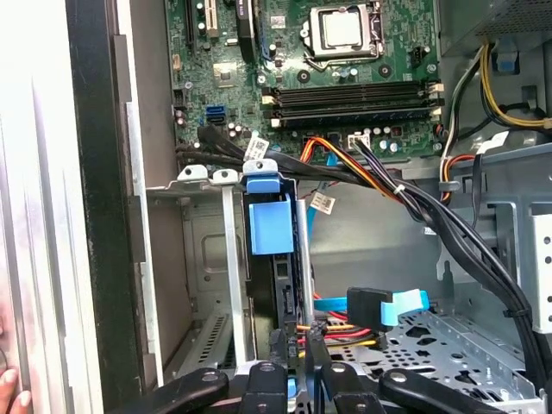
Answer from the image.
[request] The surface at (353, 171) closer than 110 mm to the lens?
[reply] No
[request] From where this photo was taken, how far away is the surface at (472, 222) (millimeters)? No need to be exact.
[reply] About 256 mm
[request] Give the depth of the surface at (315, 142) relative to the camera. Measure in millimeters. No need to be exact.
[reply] About 280 mm
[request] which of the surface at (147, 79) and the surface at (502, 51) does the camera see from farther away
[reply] The surface at (502, 51)
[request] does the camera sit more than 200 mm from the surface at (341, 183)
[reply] Yes
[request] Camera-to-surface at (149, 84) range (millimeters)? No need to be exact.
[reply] About 243 mm
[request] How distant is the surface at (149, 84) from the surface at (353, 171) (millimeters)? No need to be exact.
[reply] About 163 mm
